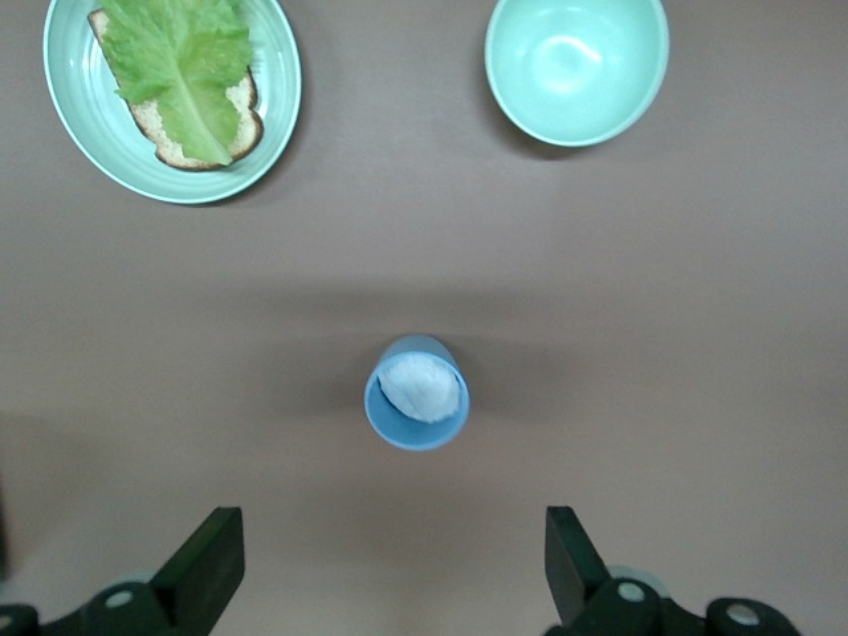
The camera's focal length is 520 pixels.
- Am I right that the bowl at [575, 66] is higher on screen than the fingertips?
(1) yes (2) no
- (1) yes
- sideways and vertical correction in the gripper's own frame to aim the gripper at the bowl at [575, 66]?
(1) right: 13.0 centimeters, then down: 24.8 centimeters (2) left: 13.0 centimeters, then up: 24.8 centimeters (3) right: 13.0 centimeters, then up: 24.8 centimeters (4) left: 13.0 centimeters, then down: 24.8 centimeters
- (3) right: 13.0 centimeters, then up: 24.8 centimeters
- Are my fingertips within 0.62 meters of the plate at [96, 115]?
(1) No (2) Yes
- (2) Yes
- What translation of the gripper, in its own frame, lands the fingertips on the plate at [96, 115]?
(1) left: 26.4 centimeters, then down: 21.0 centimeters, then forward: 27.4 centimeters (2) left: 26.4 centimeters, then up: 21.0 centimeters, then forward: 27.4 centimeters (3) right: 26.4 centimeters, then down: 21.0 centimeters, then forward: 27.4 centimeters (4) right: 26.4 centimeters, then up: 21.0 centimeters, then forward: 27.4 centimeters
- (2) left: 26.4 centimeters, then up: 21.0 centimeters, then forward: 27.4 centimeters
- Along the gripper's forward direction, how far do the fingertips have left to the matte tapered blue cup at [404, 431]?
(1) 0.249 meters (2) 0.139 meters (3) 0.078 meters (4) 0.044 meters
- (1) 0.249 meters
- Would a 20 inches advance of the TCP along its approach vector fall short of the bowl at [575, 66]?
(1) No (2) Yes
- (1) No
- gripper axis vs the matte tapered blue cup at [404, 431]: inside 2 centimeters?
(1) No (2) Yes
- (1) No
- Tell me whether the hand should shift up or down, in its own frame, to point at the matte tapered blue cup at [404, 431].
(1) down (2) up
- (1) down
